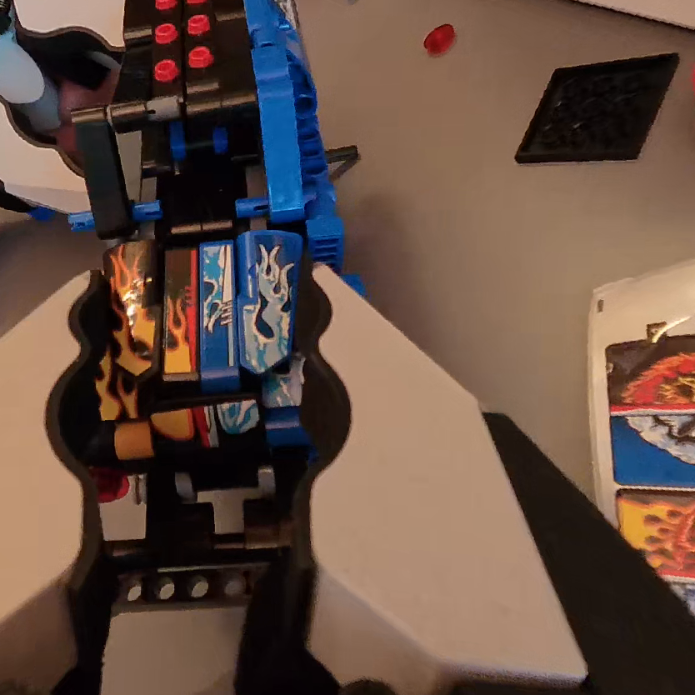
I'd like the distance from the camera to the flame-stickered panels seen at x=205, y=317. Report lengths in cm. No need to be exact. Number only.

14

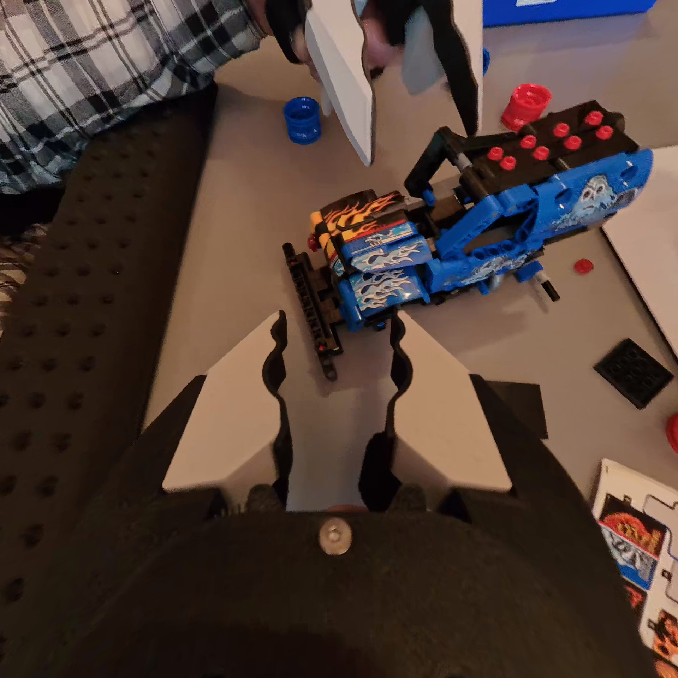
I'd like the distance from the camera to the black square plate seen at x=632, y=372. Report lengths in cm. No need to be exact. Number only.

18

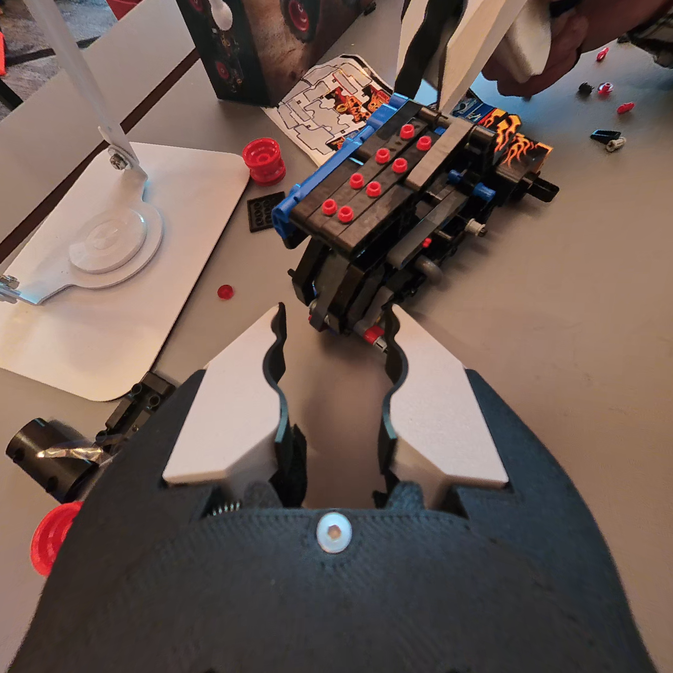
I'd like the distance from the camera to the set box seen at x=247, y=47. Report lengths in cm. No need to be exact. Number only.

24

